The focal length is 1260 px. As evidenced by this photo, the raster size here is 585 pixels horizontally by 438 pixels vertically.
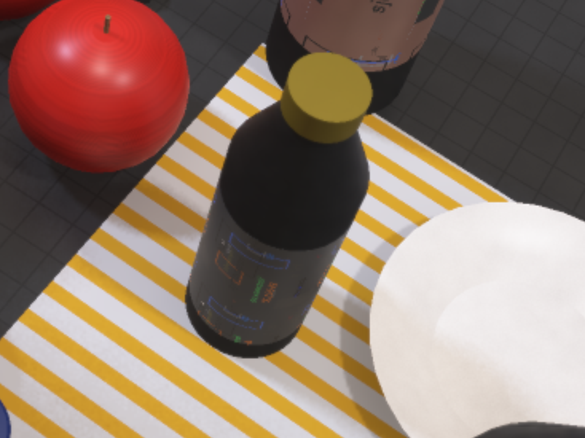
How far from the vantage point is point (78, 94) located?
1.775 feet

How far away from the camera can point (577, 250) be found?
617 mm

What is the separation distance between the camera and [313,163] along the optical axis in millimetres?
452

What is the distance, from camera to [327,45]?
1.977 ft

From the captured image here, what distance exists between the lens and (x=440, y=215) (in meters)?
0.60

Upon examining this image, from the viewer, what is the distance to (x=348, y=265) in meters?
0.60

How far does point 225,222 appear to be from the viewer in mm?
491

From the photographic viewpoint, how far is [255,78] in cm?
64.9

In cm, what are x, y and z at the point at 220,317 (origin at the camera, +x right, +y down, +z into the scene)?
(-3.1, 4.2, 54.3)

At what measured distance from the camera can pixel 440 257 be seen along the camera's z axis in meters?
0.60
